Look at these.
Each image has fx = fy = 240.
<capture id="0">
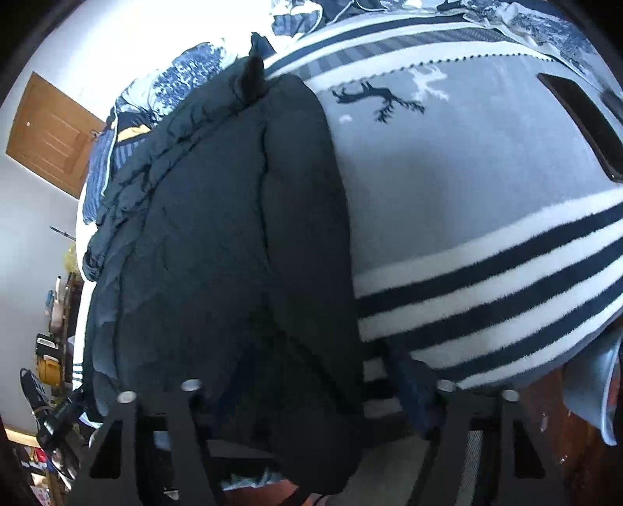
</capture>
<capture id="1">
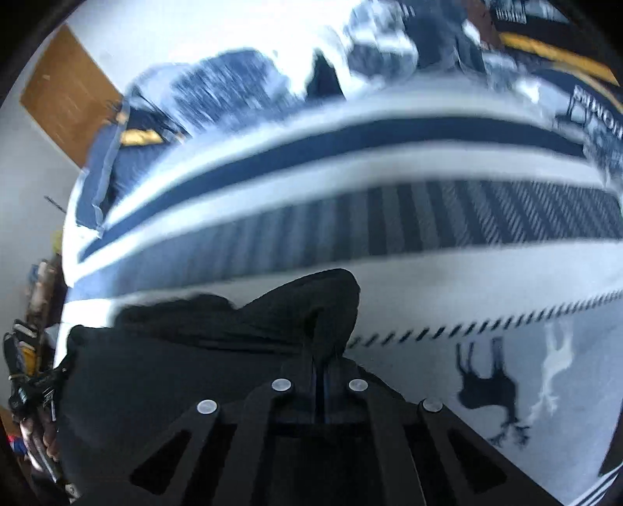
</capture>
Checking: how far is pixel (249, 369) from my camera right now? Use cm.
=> 17 centimeters or so.
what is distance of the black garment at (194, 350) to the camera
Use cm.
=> The black garment at (194, 350) sits about 19 centimeters away.
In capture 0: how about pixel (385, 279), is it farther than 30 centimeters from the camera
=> No.
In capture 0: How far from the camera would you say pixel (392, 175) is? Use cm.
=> 15 centimeters, roughly.
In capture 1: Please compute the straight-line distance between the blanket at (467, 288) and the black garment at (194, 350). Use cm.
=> Looks like 25 centimeters.
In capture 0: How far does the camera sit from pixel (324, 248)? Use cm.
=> It's 13 centimeters away.
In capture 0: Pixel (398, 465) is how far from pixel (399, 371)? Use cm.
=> approx 7 centimeters
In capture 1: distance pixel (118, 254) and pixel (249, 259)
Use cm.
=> roughly 43 centimeters
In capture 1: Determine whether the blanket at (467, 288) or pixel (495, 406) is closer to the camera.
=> It looks like pixel (495, 406) is nearer.
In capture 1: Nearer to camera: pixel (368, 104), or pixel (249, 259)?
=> Pixel (249, 259), by the look of it.
